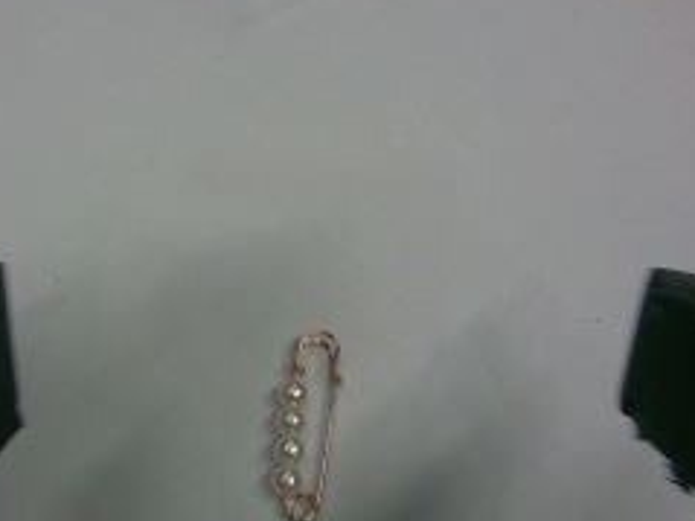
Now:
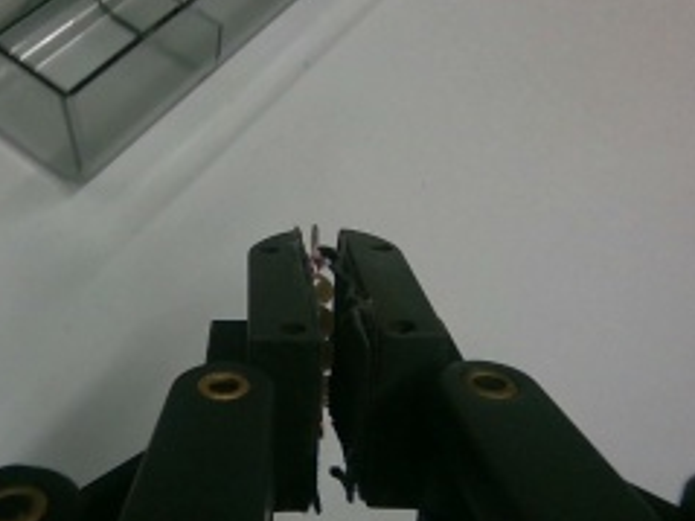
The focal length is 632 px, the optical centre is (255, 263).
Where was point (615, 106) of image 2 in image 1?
out of view
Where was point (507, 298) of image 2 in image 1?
[658, 114]
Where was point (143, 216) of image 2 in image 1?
out of view
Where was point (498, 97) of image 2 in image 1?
out of view
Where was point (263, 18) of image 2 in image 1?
out of view
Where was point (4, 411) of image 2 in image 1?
[153, 106]
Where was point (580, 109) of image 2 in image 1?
out of view
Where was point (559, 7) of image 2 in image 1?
out of view
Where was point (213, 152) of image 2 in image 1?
out of view
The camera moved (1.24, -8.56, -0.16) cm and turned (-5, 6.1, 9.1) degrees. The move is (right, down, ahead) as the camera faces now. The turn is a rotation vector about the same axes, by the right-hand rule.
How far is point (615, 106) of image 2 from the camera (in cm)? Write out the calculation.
Match in image 1: out of view, so can't triangulate
Depth by eye ≈ 23.0 cm
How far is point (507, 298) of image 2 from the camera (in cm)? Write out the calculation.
Match in image 1: (658, 114)
Lens distortion: small
With the camera's turn undone = (658, 114) rotated by (5, -6.1, -9.1) degrees = (548, 10)
Disparity in y = 10 − 298 = -288 px
Pixels from centre = 10 − 263 = -253 px
Depth = (focal length × move down − pixels from centre × move ahead) ÷ disparity = (632 × (-8.56) − (-253) × (-0.16)) ÷ (-288) = (-5409.92 − 40.48) ÷ (-288) = -5450.4 ÷ (-288) = 18.9 cm
